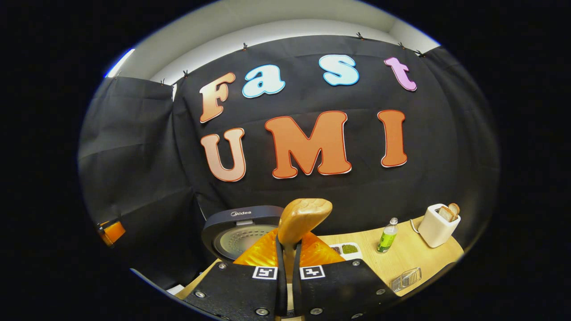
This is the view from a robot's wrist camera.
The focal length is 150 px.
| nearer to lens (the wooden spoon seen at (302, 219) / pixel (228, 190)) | The wooden spoon seen at (302, 219). |
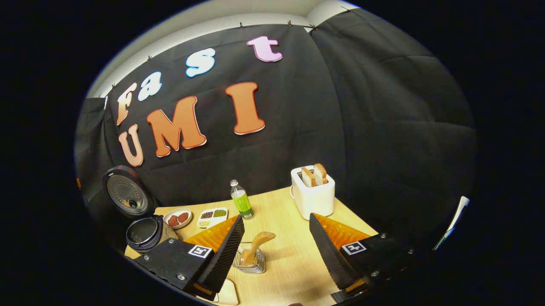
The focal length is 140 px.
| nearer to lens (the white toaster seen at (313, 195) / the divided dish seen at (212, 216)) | The white toaster. |
